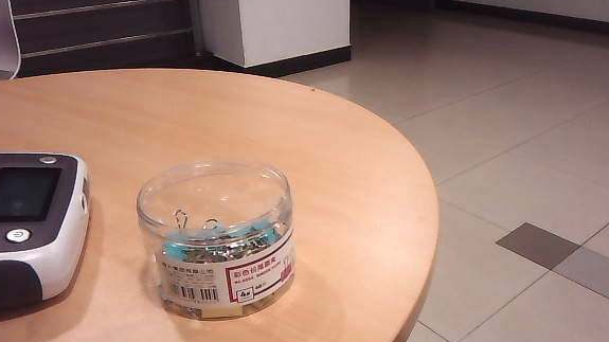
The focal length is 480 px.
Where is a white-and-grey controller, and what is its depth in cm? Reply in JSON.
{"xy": [23, 230], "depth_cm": 31.4}
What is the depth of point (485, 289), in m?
1.418
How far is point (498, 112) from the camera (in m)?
2.587
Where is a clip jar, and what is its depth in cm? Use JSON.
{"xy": [216, 240], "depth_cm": 28.0}
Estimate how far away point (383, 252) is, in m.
0.361
